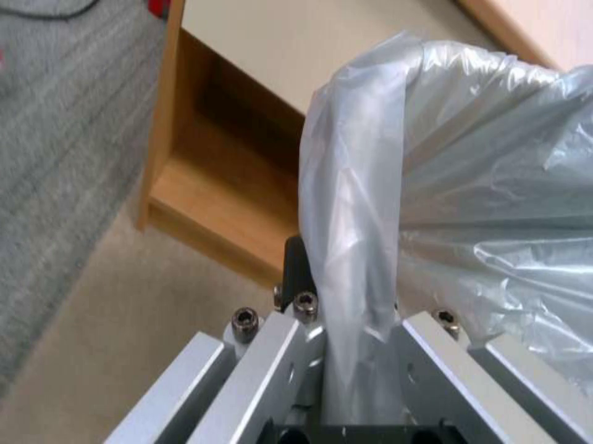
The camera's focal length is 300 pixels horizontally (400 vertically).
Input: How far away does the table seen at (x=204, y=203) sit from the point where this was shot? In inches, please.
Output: 18.9 in.
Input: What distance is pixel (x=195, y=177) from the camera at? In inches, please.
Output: 19.5 in.
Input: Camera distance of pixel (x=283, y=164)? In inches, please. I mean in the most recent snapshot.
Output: 24.7 in.
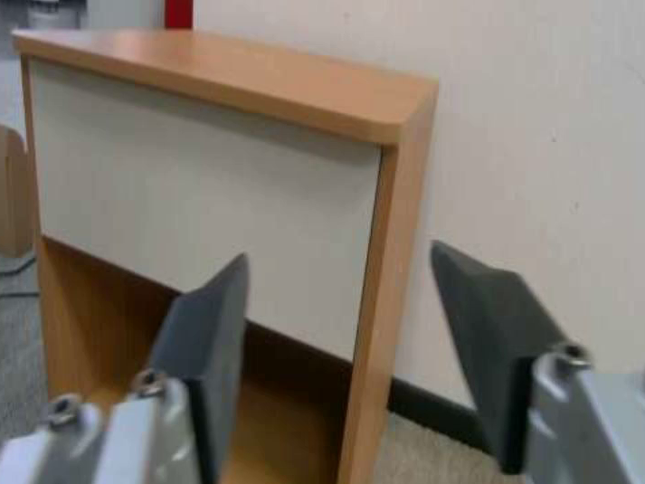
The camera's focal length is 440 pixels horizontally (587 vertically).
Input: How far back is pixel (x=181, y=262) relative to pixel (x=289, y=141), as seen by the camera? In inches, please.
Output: 3.0 in.
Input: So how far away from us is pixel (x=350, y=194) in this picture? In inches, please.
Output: 14.5 in.
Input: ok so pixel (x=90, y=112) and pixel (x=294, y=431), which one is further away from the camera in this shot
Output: Pixel (x=294, y=431).
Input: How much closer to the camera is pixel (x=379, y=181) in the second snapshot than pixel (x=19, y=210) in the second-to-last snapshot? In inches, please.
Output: 2.1 in.
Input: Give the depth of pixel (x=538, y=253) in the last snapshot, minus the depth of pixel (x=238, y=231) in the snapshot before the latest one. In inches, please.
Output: 8.2 in.
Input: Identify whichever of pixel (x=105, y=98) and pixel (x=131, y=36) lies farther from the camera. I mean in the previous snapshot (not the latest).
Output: Pixel (x=131, y=36).
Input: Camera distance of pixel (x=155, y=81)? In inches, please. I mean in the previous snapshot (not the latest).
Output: 26.2 in.
